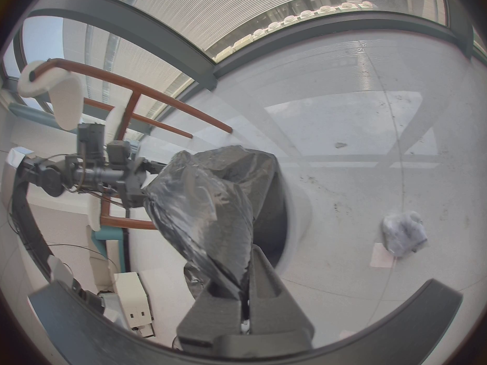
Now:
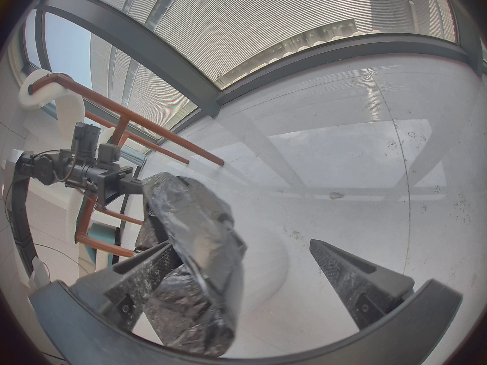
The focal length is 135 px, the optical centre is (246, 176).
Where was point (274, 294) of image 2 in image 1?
[296, 235]
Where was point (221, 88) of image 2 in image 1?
[216, 61]
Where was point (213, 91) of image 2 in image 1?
[208, 64]
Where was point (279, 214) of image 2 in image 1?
[291, 166]
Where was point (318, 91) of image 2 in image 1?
[312, 61]
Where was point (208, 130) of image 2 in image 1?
[206, 104]
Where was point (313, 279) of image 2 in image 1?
[328, 214]
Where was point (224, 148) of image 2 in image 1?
[227, 118]
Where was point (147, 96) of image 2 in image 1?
[136, 79]
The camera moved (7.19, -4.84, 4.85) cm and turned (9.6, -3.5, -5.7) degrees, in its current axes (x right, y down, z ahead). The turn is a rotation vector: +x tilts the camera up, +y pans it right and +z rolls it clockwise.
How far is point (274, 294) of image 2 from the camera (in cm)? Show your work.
Match in image 1: (296, 235)
Lens distortion: too large to triangulate
Estimated depth ≈ 25.5 cm
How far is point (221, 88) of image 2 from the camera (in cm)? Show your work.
Match in image 1: (216, 61)
Lens distortion: too large to triangulate
Estimated depth ≈ 78.9 cm
